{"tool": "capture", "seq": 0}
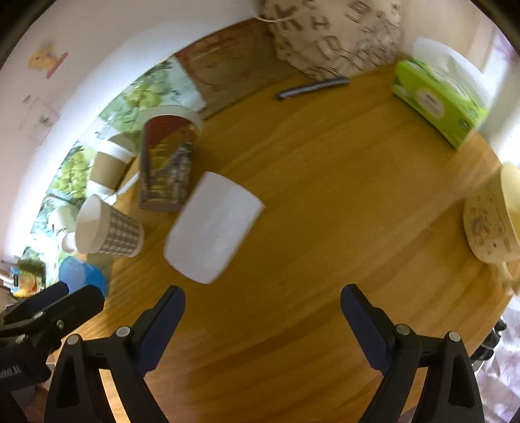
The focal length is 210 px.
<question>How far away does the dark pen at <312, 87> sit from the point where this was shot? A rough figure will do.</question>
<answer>About 244 mm</answer>
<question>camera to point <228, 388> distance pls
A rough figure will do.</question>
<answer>About 154 mm</answer>
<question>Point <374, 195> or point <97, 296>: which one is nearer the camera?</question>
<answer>Point <97, 296></answer>
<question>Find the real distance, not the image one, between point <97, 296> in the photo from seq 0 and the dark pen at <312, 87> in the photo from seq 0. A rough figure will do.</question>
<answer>About 319 mm</answer>
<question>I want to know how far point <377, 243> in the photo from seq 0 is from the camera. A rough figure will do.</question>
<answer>About 169 mm</answer>
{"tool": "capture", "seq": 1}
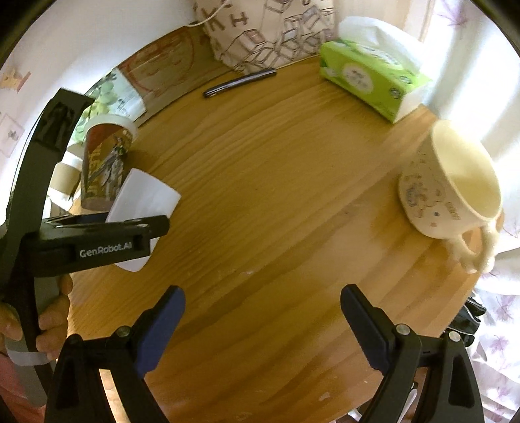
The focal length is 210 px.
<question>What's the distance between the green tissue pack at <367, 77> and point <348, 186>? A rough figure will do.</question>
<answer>About 139 mm</answer>
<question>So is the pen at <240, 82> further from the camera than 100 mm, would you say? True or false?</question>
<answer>True</answer>
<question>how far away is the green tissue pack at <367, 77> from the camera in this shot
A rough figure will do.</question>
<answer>About 178 mm</answer>
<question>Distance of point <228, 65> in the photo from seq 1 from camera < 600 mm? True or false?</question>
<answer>True</answer>
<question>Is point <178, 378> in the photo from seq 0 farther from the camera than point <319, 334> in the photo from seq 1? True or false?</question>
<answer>True</answer>
